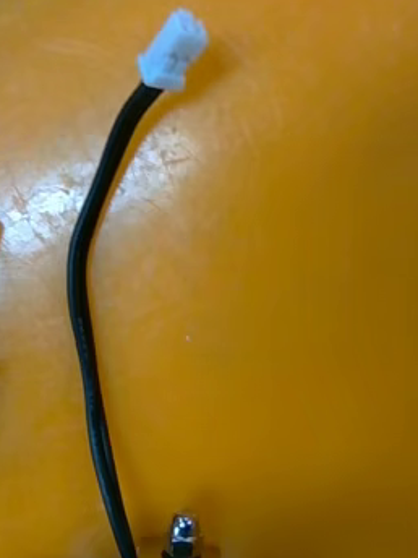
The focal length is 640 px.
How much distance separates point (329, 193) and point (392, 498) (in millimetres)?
48

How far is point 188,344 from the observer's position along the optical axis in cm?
9.8

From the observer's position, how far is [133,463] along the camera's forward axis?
10.0 centimetres

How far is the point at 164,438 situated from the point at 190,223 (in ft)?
0.11

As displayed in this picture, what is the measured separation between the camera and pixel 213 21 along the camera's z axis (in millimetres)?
93

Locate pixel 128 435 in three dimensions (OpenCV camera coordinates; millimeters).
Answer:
(-13, 25, 99)

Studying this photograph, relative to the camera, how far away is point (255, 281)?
0.10 metres

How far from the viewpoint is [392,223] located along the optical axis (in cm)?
9.5

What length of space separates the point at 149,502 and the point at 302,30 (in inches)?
2.93

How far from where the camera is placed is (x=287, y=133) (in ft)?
0.31

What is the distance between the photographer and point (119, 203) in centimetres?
9.5

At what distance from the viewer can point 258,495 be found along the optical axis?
100mm

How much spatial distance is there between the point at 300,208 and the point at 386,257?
0.01 meters

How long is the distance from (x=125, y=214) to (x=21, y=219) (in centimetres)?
1.6

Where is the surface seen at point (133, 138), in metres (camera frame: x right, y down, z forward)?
(-0.011, -0.020, 0.094)

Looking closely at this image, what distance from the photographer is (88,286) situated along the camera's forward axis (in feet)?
0.32

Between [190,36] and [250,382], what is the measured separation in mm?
50

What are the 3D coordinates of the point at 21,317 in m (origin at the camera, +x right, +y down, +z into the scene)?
(-0.029, 0.006, 0.097)
